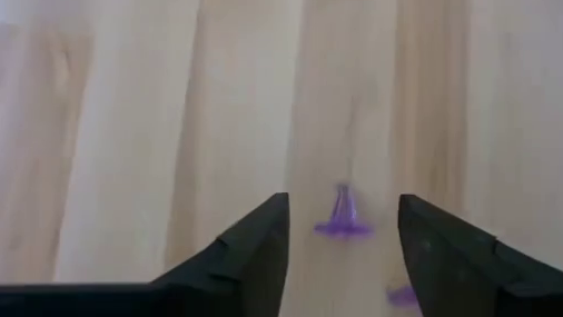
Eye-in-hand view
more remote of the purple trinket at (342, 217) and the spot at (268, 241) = the purple trinket at (342, 217)
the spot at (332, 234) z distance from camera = 15.2 cm
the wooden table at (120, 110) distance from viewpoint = 16.0 cm
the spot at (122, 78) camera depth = 16.1 cm
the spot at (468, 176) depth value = 15.2 cm
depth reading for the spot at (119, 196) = 15.6 cm
